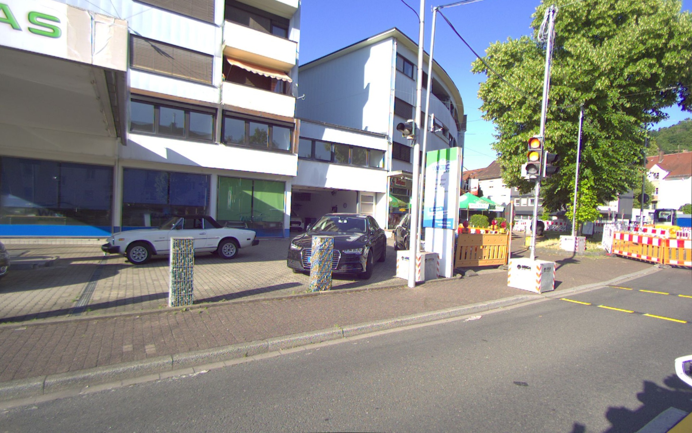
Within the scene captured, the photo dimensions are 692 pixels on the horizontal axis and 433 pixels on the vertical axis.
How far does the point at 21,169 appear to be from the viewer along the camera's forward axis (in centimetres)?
1286

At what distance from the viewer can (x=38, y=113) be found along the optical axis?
10.5 meters

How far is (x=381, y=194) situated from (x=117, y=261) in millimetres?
14913

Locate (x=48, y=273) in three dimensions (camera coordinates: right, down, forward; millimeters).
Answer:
(-6297, 1087, 7433)

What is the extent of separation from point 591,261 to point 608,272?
2290 millimetres

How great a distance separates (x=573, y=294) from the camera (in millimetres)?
7409

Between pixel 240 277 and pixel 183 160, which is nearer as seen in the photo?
pixel 240 277

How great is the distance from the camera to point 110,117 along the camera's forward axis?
10891 mm

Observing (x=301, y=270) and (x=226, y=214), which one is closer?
(x=301, y=270)

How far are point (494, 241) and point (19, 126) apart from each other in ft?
53.0

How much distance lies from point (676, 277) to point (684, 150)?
8794cm

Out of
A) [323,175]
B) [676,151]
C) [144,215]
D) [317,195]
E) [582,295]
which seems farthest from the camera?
[676,151]

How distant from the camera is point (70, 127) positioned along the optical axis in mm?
12687

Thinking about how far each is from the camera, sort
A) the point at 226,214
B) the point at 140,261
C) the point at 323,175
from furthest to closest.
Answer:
the point at 323,175, the point at 226,214, the point at 140,261

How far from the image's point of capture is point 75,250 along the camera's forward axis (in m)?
11.1

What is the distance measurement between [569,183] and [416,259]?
1287cm

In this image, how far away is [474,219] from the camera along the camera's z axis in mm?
20582

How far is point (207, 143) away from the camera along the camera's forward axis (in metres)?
15.4

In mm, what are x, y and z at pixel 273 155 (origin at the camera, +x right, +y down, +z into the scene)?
(-3600, -2917, 17000)

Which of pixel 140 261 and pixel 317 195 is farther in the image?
pixel 317 195

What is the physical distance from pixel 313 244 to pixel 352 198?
55.6 ft

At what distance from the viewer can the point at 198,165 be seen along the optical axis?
15.9 m

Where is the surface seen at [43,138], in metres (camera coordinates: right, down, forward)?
(-10.82, -2.76, 12.58)
